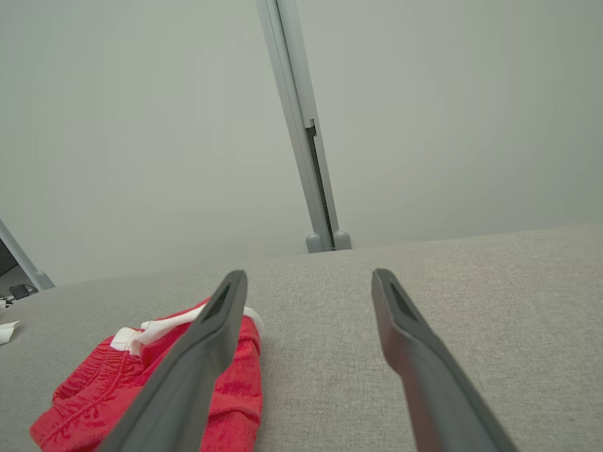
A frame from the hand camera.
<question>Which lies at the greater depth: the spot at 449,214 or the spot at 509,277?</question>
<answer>Seen from the camera, of the spot at 449,214 and the spot at 509,277 the further one is the spot at 449,214.</answer>
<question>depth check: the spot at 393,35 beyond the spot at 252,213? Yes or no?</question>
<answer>No</answer>
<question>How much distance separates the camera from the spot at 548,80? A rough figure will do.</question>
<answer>The spot at 548,80 sits 55 centimetres from the camera.</answer>
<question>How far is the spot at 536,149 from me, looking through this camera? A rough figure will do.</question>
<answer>Measured from the camera, the spot at 536,149 is 59 centimetres away.</answer>
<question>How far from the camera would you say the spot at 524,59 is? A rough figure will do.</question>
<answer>The spot at 524,59 is at a depth of 54 centimetres.</answer>
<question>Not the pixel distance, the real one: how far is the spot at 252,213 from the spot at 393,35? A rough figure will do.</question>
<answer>The direct distance between the spot at 252,213 and the spot at 393,35 works out to 47 centimetres.</answer>
